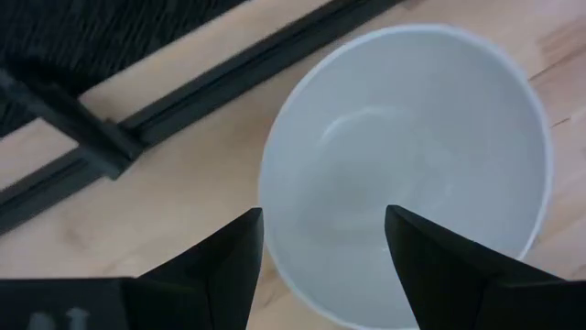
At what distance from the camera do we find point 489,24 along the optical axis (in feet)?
0.702

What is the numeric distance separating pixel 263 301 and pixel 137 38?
0.637 feet

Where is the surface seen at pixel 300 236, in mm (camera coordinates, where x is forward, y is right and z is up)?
(175, 3, -40)

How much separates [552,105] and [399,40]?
0.182 m

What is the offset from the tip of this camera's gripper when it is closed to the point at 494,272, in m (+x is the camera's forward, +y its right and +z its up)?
(-0.051, 0.030, -0.002)

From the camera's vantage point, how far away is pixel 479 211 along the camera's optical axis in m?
0.182

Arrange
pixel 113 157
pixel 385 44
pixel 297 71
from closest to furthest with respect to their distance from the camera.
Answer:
pixel 385 44 < pixel 113 157 < pixel 297 71

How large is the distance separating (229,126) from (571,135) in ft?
0.899

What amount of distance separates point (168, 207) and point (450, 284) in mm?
175

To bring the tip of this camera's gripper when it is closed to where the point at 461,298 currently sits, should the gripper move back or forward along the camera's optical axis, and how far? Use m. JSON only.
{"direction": "back", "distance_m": 0.045}

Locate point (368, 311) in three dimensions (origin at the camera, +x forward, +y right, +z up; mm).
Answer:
(159, 39, -77)

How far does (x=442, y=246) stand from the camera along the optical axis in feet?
0.236

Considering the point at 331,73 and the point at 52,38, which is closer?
the point at 331,73

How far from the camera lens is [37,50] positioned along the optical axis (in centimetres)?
16.8

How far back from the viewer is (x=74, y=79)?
0.173 metres

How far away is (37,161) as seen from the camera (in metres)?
0.169

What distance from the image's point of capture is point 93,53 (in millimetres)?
175

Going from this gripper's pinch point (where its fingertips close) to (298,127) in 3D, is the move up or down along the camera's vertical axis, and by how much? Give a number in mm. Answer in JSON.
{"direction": "up", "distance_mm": 42}

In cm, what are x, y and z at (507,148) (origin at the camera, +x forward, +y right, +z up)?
(16.4, 11.9, 1.1)

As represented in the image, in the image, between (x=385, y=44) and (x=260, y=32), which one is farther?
(x=260, y=32)

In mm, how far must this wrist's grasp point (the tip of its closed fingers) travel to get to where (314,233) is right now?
82

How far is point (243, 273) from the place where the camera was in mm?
80

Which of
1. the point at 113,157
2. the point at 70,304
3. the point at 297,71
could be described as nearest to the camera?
the point at 70,304

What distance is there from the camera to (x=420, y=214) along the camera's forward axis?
0.207 meters

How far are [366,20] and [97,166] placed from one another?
0.189 metres

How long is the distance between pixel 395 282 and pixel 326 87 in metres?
0.124

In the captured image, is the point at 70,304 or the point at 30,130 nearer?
the point at 70,304
